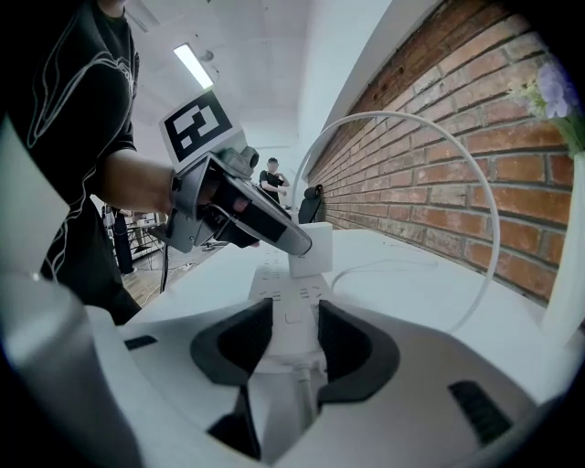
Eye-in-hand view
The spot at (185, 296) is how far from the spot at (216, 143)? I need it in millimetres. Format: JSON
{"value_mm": 215}

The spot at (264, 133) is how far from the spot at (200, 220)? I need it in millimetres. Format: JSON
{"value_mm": 3245}

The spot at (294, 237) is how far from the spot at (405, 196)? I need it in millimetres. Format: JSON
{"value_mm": 472}

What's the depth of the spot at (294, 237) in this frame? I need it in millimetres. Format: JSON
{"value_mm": 135}

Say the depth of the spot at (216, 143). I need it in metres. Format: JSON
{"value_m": 0.088}

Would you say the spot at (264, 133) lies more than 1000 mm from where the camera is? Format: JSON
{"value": true}

